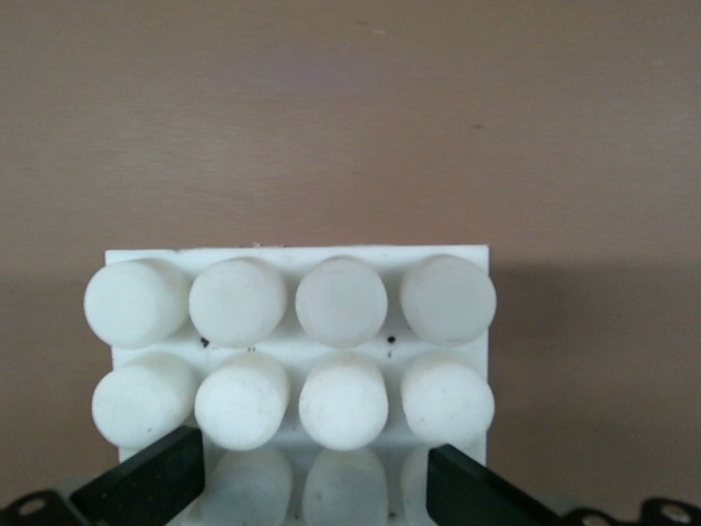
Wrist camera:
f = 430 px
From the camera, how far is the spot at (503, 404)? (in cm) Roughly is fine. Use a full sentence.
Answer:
The estimated depth of the spot at (503, 404) from the camera is 15 centimeters.
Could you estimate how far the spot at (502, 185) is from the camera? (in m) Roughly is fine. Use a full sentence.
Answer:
The spot at (502, 185) is at a depth of 0.14 meters.
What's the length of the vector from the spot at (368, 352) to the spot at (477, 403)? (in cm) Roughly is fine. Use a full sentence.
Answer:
Between the spot at (368, 352) and the spot at (477, 403), the distance is 4 centimeters.
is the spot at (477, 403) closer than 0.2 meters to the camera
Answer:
yes
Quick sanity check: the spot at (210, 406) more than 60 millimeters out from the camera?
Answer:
yes
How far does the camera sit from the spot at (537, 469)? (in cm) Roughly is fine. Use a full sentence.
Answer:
From the viewpoint of this photo, the spot at (537, 469) is 15 centimeters away.
